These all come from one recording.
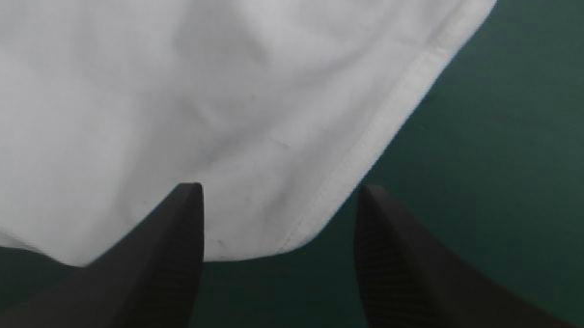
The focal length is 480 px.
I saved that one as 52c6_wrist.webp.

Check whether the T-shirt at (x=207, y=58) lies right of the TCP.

No

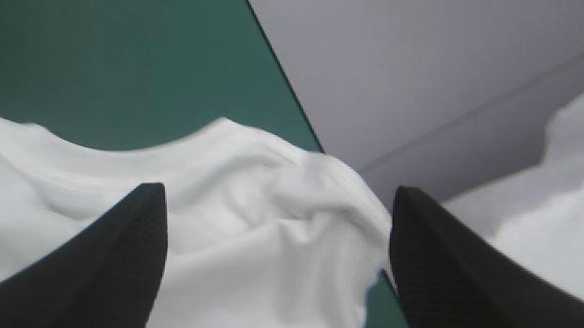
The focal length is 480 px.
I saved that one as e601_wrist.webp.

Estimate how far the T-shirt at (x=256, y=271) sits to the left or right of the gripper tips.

Something like 1.2 cm left.

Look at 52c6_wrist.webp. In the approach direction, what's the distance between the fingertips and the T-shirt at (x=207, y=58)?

6.6 cm or so.

